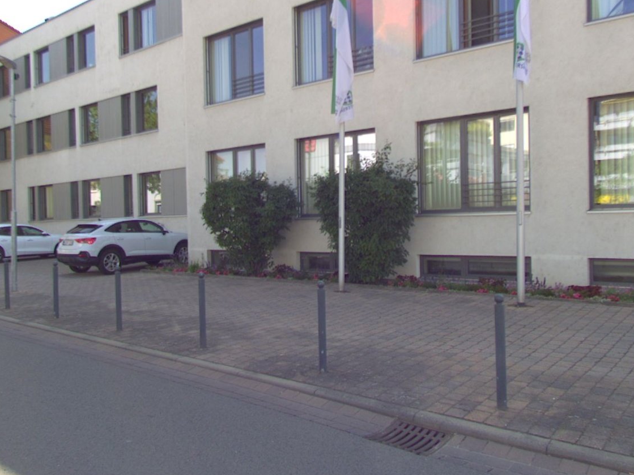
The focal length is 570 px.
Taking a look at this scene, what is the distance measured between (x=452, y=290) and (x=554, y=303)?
1781 mm

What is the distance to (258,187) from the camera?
519 inches

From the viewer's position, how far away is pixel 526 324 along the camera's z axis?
7551mm

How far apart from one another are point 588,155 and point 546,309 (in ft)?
11.0

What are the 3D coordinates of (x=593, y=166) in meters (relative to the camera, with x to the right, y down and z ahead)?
(4.91, -1.24, 10.32)

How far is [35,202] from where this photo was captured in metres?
27.8

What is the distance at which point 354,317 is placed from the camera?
8241 mm

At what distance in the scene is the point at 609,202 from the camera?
34.3ft

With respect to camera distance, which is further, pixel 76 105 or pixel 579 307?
pixel 76 105

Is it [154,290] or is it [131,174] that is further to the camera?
[131,174]

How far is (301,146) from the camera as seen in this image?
14.4 meters

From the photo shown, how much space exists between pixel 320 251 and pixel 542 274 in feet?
16.9

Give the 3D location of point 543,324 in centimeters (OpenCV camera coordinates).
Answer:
(294, 110, 754)

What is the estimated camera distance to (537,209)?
35.1ft

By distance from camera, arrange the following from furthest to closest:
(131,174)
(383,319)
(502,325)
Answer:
(131,174) > (383,319) > (502,325)

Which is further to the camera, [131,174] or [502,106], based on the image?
[131,174]

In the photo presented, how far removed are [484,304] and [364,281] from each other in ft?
10.8

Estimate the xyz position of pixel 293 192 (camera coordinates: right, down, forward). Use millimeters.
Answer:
(-594, -1063, 13819)

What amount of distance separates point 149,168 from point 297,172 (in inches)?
387

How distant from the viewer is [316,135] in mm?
13760

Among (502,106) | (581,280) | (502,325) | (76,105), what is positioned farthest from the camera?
(76,105)

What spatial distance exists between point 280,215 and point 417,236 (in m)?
3.08

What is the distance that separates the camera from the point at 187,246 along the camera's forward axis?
59.0 ft
